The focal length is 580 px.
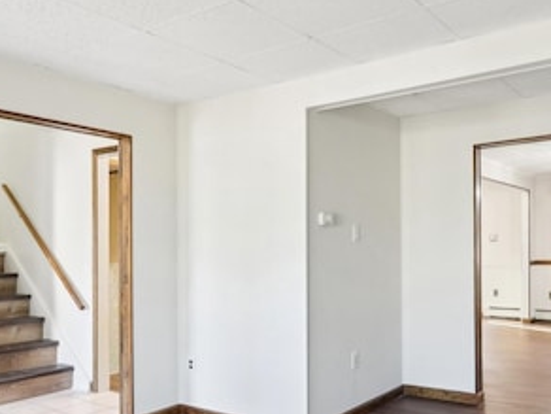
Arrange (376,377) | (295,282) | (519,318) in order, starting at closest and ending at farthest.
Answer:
(295,282) → (376,377) → (519,318)

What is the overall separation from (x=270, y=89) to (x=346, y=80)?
2.01 feet

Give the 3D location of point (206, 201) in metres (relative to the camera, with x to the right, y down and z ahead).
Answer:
(-0.53, -0.03, 4.43)

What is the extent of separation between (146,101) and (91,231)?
1.53m

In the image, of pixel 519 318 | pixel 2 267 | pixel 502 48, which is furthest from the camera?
pixel 519 318

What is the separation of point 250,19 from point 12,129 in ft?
13.8

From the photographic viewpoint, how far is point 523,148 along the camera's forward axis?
7106 mm

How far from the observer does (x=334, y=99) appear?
3828 millimetres

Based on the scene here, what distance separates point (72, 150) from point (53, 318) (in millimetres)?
1622

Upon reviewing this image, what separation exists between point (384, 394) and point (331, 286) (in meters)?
1.24

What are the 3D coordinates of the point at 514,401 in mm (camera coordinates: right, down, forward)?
(1997, 1632, 4703)

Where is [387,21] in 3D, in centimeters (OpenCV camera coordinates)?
(58, -94, 302)

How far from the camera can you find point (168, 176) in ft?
14.9

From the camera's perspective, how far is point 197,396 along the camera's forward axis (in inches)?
172

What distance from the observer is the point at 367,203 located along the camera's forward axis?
4623 millimetres

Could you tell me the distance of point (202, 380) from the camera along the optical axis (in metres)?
4.36

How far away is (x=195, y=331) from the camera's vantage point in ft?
14.5

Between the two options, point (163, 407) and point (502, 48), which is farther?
point (163, 407)

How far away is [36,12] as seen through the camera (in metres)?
2.87

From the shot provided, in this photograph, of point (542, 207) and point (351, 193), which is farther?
point (542, 207)

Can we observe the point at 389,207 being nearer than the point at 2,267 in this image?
Yes

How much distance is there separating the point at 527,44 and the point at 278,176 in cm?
175

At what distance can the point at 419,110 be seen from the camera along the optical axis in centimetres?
494
